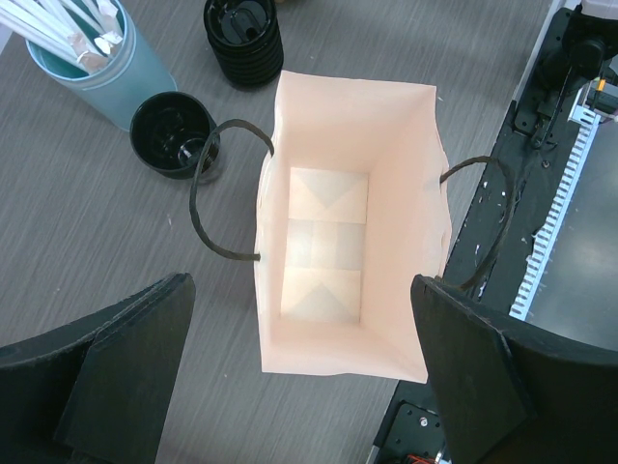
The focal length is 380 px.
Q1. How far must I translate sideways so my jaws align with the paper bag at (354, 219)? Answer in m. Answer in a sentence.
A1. The lateral shift required before the jaws line up with the paper bag at (354, 219) is 0.068 m right.

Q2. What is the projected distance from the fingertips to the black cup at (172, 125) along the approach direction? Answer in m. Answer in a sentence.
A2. The axial distance from the jaws to the black cup at (172, 125) is 0.308 m.

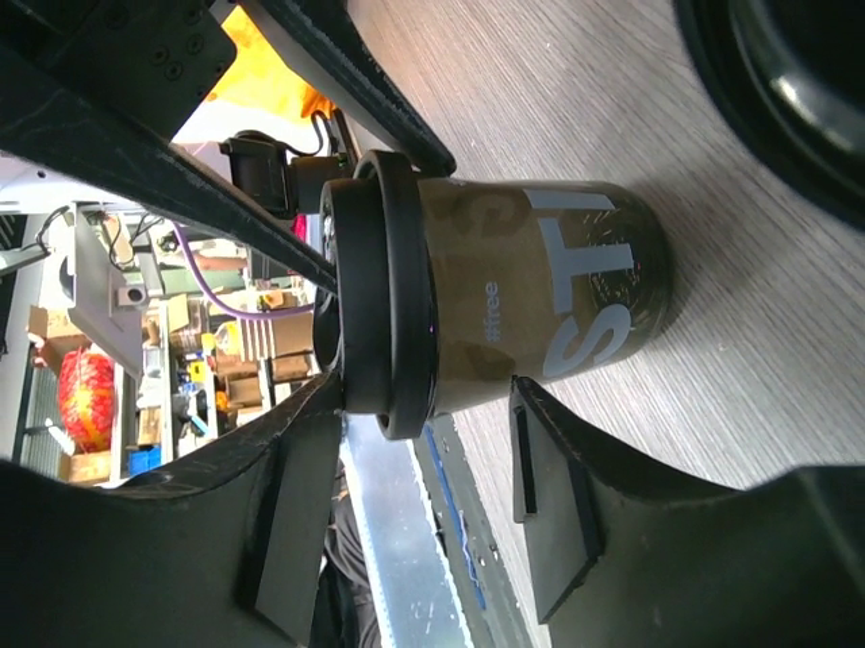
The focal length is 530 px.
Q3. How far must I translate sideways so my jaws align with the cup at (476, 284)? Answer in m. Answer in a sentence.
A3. The lateral shift required before the jaws line up with the cup at (476, 284) is 0.013 m right.

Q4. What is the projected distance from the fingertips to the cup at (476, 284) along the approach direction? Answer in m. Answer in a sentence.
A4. The axial distance from the jaws to the cup at (476, 284) is 0.011 m.

